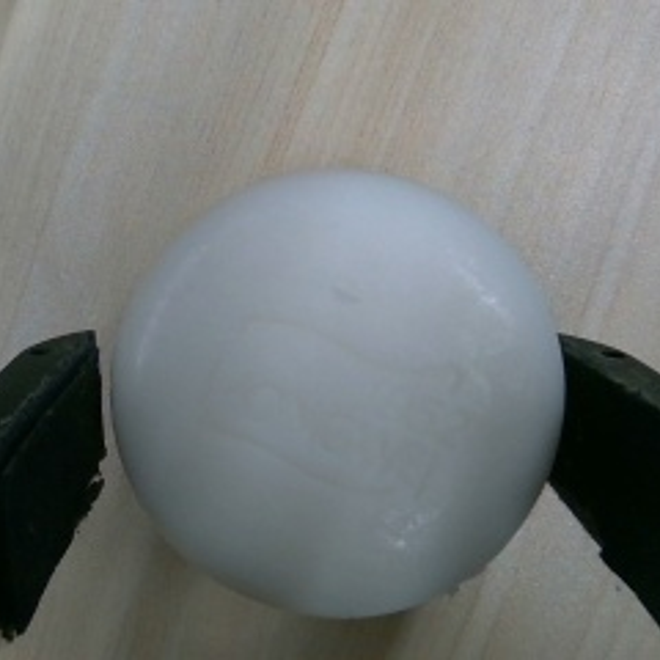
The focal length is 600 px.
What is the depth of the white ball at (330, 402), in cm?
8.5
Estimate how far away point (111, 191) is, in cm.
11.5
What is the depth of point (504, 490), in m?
0.08
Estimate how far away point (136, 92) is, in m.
0.11
